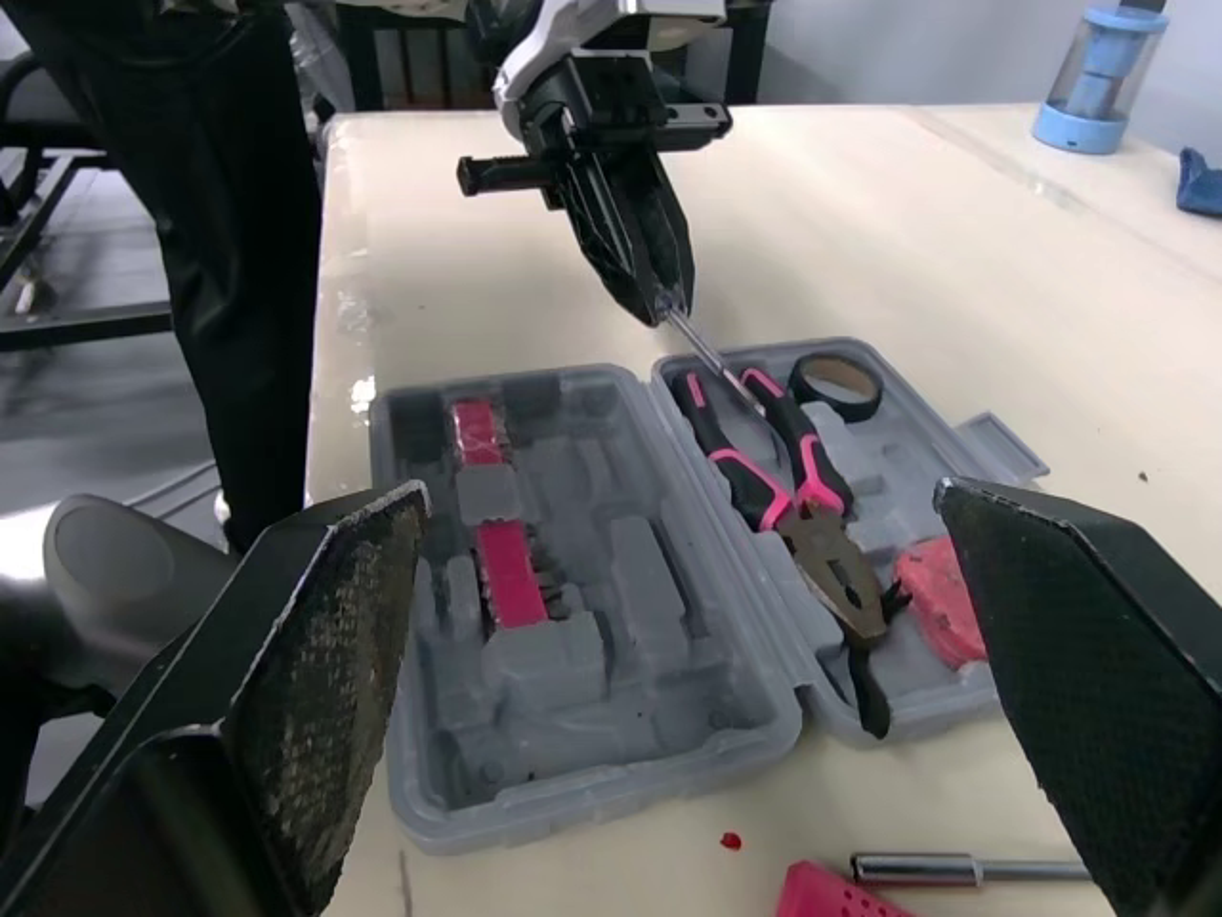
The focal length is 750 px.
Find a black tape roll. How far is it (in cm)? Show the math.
Pixel: (842, 383)
Edges: (794, 366), (879, 405)
Size in the image = √((879 - 794)² + (405 - 366)²) = 94 px
Physical size ≈ 4.3 cm
Distance from the camera = focal length × physical size / size in the image = 750 × 4.3 / 94 = 34.3 cm
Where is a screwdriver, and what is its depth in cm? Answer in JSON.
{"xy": [669, 310], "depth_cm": 28.7}
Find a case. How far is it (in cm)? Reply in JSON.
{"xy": [690, 648], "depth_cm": 24.3}
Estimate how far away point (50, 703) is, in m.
0.337
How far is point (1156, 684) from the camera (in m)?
0.062
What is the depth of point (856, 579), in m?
0.263
